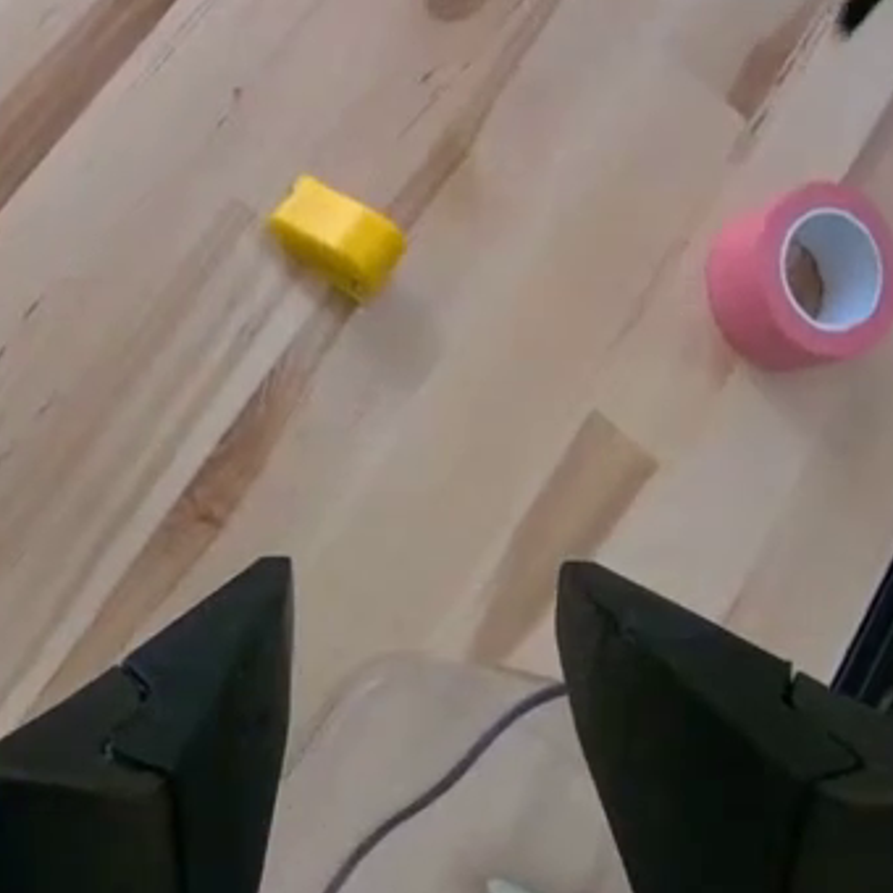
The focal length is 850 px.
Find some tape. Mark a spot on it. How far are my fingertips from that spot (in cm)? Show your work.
Where the fingertips would meet: at (428, 610), depth ≈ 11.0 cm
Tape: at (802, 261), depth ≈ 31.1 cm
Ahead = object depth − fingertip depth = 31.1 − 11.0 = 20.1 cm
Right of the fingertips ≈ 15.6 cm
Down from the fingertips ≈ -9.3 cm
Straight-line distance = √(ahead² + right² + down²) = √(20.1² + 15.6² + (-9.3)²) = 27.1 cm
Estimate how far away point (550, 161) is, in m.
0.287
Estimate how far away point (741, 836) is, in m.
0.065
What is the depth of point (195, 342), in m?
0.253
